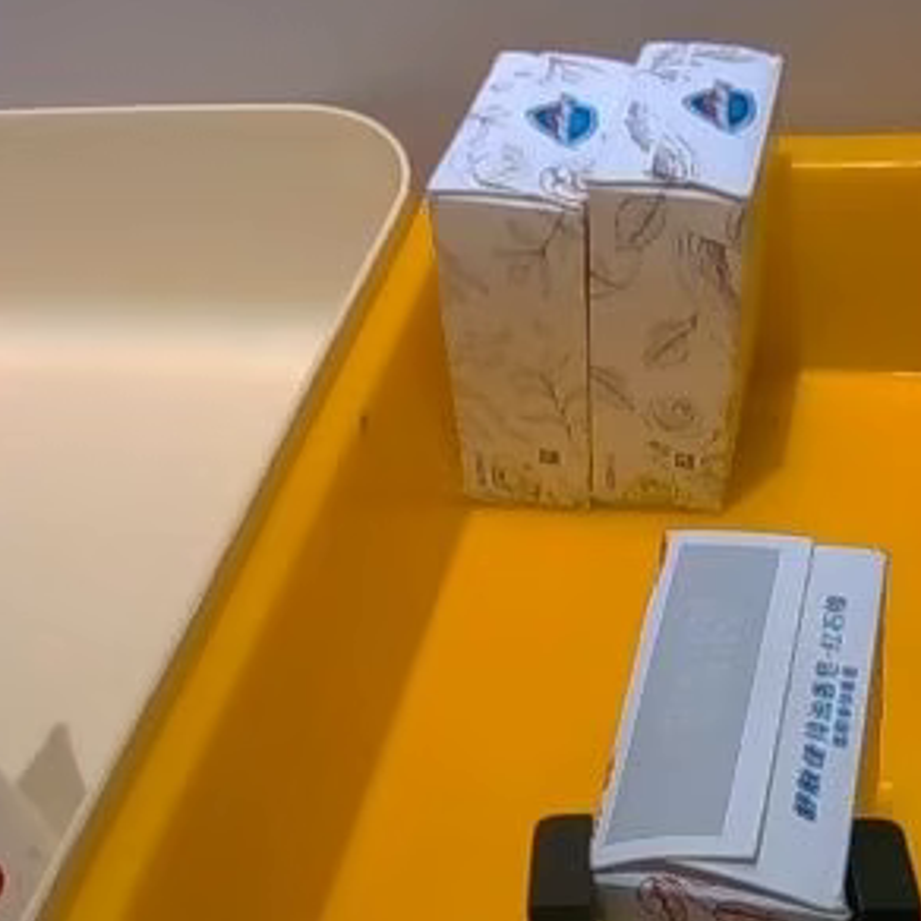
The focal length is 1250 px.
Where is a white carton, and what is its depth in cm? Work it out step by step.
Position in the image: (720, 840)
Edges: (616, 757), (860, 786)
Size in the image = √((860 - 616)² + (786 - 757)²) = 246 px
Actual size ≈ 3.3 cm
Distance = focal length · actual size / size in the image = 1250 · 3.3 / 246 = 16.8 cm
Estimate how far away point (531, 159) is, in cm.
27.0
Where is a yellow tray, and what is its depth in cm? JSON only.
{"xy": [398, 682], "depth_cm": 30.3}
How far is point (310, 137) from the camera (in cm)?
35.1
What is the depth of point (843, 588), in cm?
17.9
